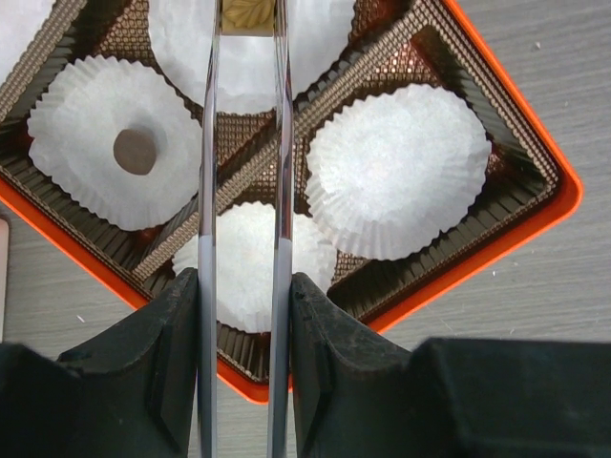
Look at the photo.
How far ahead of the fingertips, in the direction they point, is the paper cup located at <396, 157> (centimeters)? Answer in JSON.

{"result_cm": 9}

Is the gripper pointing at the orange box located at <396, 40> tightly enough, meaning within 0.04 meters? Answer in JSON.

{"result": false}

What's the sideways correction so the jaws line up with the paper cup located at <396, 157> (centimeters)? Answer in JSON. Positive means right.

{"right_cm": 8}

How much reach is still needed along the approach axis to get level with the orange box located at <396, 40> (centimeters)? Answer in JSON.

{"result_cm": 8}

